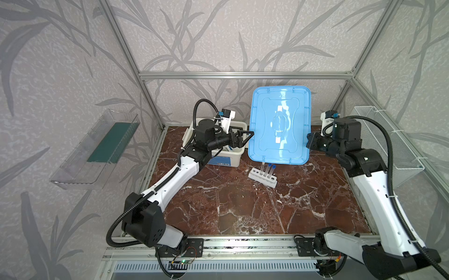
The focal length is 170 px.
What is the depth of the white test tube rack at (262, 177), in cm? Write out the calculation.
Physical span: about 16.5 cm
Opposite edges: (248, 171), (277, 183)
Span in pixels = sqrt((277 - 248)^2 + (183 - 171)^2) = 31 px
Depth = focal length * physical span / span in pixels = 170 * 16.5 / 31 = 90.5 cm
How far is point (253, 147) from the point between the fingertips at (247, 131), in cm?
7.9
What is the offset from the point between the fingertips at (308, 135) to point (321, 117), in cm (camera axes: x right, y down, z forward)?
1.4, -6.3, -8.5
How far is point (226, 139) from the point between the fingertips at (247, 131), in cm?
11.4
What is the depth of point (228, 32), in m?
0.828
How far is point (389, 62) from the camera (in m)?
0.778
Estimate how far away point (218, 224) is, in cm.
82.6
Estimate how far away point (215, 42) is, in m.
0.859
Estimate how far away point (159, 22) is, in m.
0.792
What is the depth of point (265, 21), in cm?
79.4
